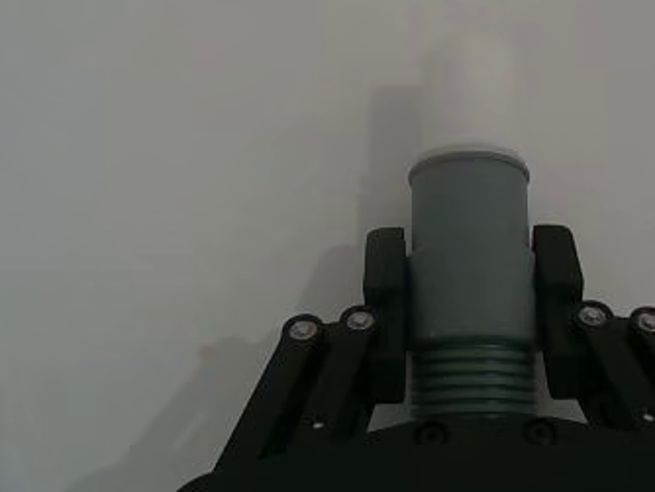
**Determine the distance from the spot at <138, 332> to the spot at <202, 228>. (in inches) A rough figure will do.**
1 in

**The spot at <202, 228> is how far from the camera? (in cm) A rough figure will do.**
19 cm

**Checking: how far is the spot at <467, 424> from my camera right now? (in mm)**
111 mm

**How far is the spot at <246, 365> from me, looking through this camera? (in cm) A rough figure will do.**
18 cm

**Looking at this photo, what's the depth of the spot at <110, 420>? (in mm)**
175 mm

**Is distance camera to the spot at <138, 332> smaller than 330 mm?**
Yes

